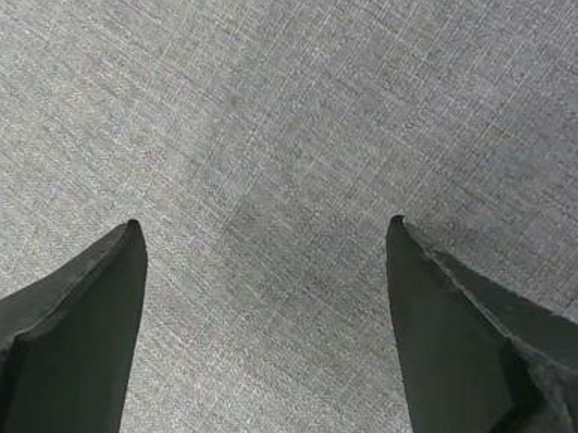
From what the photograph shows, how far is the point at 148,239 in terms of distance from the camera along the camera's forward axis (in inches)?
7.35

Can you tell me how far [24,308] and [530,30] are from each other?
0.398 feet

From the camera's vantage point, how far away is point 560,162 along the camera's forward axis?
0.489ft

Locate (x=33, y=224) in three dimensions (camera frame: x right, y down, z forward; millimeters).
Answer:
(-79, 2, 199)

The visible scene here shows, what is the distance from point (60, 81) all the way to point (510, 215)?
13.1cm

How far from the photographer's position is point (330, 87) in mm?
163

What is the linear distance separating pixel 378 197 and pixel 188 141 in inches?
2.16

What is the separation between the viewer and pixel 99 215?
191 mm

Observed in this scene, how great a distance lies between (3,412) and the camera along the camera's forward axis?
0.07m

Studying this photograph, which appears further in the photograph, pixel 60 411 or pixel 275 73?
pixel 275 73

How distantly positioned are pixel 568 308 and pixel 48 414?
11.8 centimetres

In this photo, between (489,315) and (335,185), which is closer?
(489,315)

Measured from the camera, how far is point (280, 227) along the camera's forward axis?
17.3 centimetres

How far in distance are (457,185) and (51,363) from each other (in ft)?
0.34

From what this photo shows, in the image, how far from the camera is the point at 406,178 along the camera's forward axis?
161 millimetres

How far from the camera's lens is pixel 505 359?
0.08m

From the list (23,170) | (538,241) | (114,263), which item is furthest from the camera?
(23,170)

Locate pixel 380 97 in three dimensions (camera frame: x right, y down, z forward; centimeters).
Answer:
(2.3, -3.0, 15.9)

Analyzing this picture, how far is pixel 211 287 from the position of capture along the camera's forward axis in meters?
0.18

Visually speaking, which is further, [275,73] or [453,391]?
[275,73]

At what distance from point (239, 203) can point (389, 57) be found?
55mm

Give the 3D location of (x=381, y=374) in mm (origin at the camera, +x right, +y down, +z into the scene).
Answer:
(24, 40, 171)

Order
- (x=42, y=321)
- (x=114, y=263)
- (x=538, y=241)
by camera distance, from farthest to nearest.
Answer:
1. (x=538, y=241)
2. (x=114, y=263)
3. (x=42, y=321)
